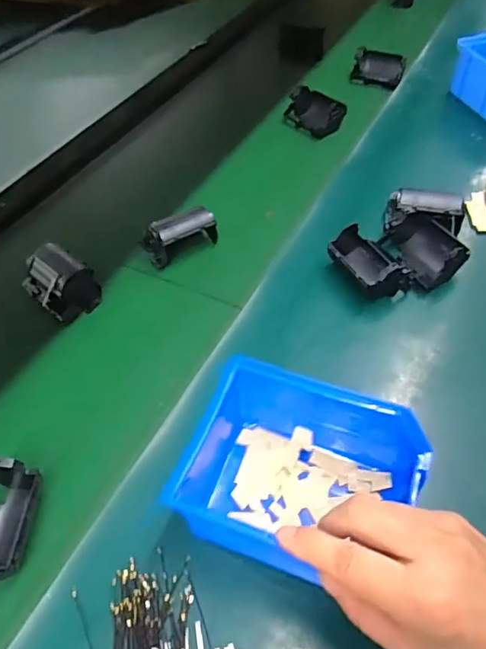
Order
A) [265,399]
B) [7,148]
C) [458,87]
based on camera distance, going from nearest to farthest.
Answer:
[265,399], [458,87], [7,148]

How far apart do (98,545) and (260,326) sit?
0.698 ft

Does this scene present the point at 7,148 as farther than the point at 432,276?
Yes

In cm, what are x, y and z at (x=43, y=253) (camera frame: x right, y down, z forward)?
(-18.9, -6.7, 48.1)

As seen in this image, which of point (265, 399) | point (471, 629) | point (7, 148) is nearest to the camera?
point (471, 629)

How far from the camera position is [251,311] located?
17.78 inches

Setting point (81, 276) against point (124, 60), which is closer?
point (81, 276)

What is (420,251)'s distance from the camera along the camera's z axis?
489mm

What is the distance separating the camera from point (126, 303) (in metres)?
0.473

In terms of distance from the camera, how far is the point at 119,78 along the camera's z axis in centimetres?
100.5

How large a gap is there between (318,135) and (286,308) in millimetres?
322

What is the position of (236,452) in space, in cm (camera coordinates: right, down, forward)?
(-0.5, 9.2, 36.7)

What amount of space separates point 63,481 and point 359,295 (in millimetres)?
293

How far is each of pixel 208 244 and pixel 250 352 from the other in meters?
0.156

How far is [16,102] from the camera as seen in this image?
88.9cm

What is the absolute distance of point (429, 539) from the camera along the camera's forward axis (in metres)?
0.224

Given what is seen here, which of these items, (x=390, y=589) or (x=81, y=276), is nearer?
(x=390, y=589)

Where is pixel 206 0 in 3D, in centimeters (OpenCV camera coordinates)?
(-7.7, -68.1, 106.9)

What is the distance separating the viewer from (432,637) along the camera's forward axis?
0.703 ft

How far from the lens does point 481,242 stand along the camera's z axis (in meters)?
0.512

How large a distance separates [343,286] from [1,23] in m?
1.067

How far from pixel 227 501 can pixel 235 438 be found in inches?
1.88

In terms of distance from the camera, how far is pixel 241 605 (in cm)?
31.1
